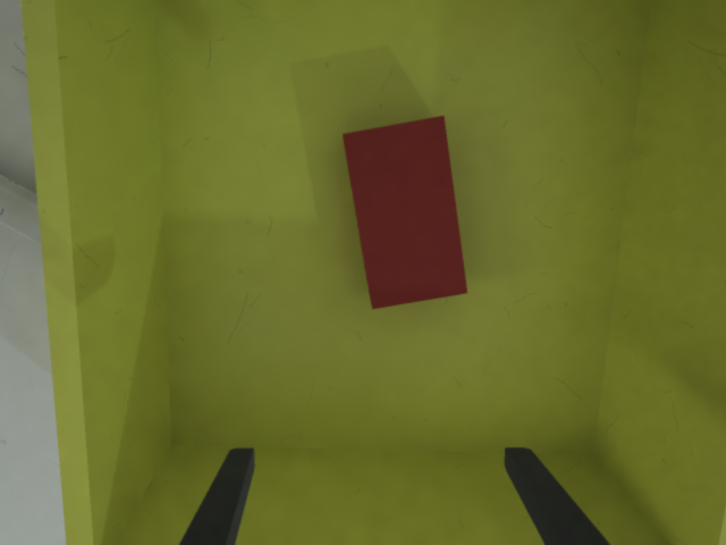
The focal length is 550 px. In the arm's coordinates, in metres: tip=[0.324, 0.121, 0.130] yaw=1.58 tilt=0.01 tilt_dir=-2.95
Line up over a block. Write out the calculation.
Block: pixel (406, 211)
Spot straight below the gripper: (364, 350)
Error right in the picture ≈ 0.012 m
Error up in the picture ≈ 0.054 m
Picture right, in the arm's axes = (cos(yaw), sin(yaw)) = (cos(1.58), sin(1.58)) = (-0.009, 1.000)
Picture up, in the arm's axes = (-sin(yaw), cos(yaw)) = (-1.000, -0.009)
Move = error right × picture right + error up × picture up = 0.012 × (-0.009, 1.000) + 0.054 × (-1.000, -0.009) = (-0.054, 0.012) m
Goal = tip + move = (0.324, 0.121) + (-0.054, 0.012) = (0.270, 0.133) m
Length of the move = √((-0.054)² + 0.012²) = 0.055 m
Already lined up (within 0.02 m)? 0.055 ≥ 0.02, so no
